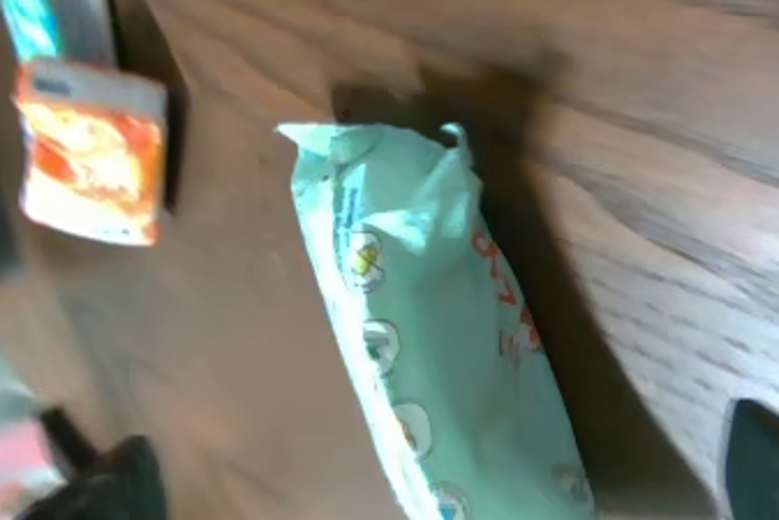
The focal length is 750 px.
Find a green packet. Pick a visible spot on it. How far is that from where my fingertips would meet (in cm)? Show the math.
Where the fingertips would meet: at (417, 482), depth ≈ 9.5 cm
Green packet: at (421, 294), depth ≈ 15.3 cm
Ahead = object depth - fingertip depth = 15.3 - 9.5 = 5.8 cm
Right of the fingertips ≈ 0.1 cm
Down from the fingertips ≈ -1.7 cm
Total distance = sqrt(ahead^2 + right^2 + down^2) = sqrt(5.8^2 + 0.1^2 + (-1.7)^2) = 6.0 cm
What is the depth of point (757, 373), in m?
0.14
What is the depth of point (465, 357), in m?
0.16
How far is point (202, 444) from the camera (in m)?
0.40
